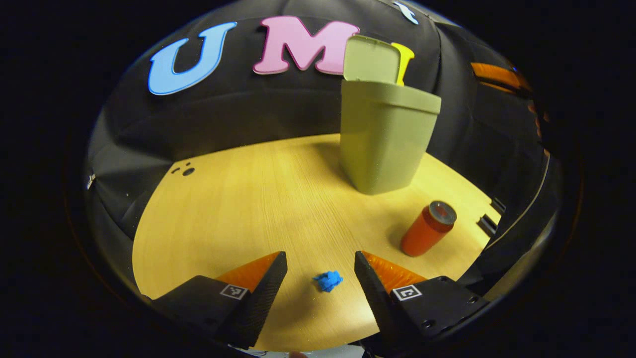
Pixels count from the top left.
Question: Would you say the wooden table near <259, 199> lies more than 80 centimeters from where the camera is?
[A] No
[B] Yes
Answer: A

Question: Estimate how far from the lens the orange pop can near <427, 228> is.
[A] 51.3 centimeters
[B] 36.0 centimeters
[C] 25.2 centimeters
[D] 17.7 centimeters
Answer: D

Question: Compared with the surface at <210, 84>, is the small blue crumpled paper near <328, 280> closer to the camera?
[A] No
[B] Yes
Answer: B

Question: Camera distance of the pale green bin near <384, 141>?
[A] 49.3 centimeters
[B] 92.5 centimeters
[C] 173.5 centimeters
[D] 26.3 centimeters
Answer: D

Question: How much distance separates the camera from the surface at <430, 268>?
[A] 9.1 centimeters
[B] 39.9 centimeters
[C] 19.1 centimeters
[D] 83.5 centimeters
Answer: C

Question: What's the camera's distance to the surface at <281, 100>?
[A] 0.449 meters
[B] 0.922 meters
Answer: A

